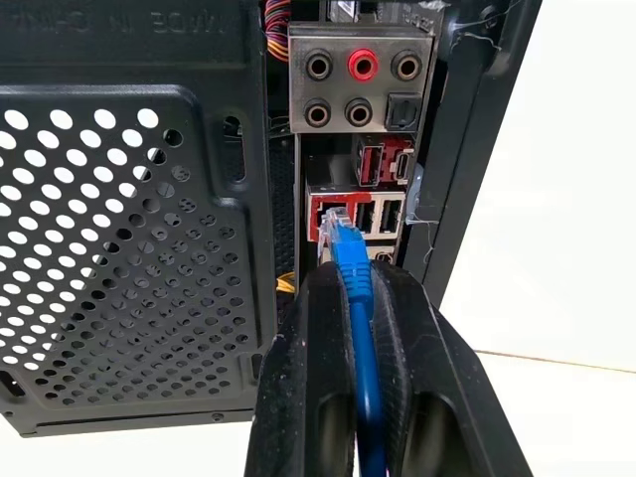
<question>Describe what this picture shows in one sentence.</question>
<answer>A black gripper holds a blue network cable with a clear plug in front of the ports on a black computer case with a perforated panel.</answer>
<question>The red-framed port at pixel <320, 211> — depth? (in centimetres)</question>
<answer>14.1 centimeters</answer>
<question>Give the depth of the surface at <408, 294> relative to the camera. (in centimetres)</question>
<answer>7.4 centimeters</answer>
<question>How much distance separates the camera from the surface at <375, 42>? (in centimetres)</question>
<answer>11.0 centimeters</answer>
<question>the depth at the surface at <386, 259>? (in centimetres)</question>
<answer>15.3 centimeters</answer>
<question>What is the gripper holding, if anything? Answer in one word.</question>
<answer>cable</answer>
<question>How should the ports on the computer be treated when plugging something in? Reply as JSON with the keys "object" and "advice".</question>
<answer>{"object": "computer ports", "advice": "Line the plug up straight with the matching port and push gently, without forcing or twisting it."}</answer>
